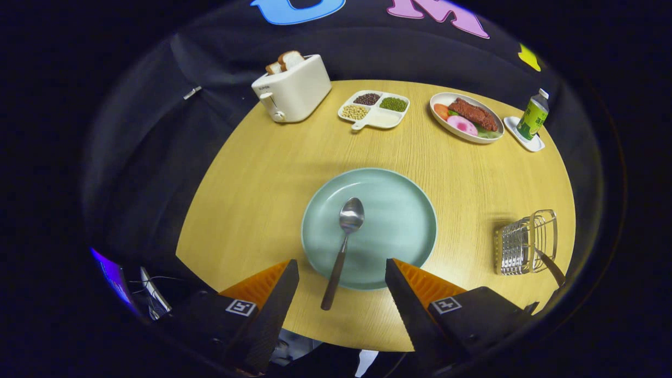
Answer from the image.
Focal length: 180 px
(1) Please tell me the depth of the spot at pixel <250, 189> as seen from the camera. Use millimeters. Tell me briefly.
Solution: Approximately 366 millimeters.
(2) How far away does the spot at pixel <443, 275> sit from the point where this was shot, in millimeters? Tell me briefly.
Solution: Looks like 197 millimeters.
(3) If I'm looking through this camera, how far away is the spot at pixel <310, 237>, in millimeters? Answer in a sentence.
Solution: That's 258 millimeters.
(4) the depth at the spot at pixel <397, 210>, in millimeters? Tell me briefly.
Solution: Approximately 260 millimeters.
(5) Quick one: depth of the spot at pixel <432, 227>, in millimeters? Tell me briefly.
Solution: About 223 millimeters from the camera.
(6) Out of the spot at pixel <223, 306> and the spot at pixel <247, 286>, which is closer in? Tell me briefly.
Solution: The spot at pixel <223, 306>, I think.
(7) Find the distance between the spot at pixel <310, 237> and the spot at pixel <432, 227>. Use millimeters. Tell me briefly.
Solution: Looks like 180 millimeters.
